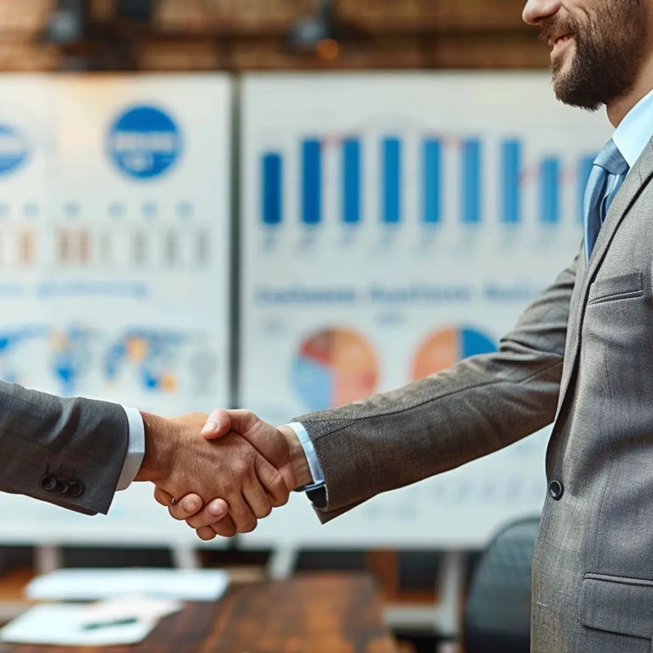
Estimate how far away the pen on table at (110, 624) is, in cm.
244.5
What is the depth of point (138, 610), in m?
2.584
